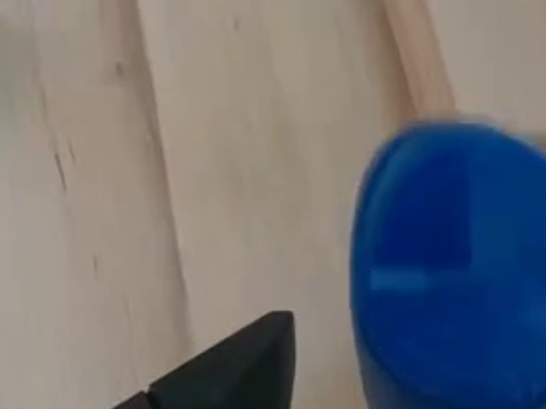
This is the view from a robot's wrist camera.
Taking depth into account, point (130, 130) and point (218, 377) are 14 cm apart.
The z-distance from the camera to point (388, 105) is 20 cm.
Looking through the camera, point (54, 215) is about 20 cm away.
